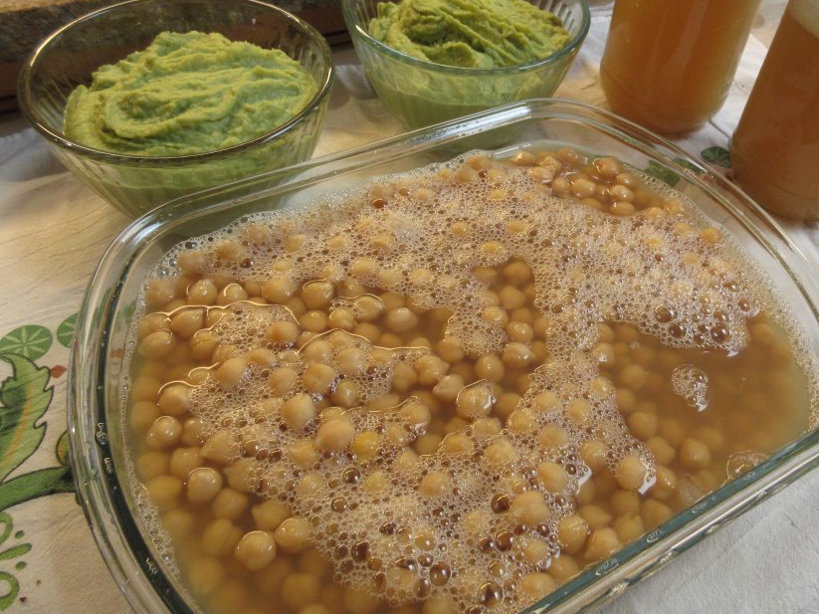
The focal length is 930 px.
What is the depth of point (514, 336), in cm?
42.8
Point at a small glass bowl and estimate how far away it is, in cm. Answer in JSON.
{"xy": [133, 36], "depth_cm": 50.6}
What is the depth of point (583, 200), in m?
0.487
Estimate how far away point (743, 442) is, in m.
0.397
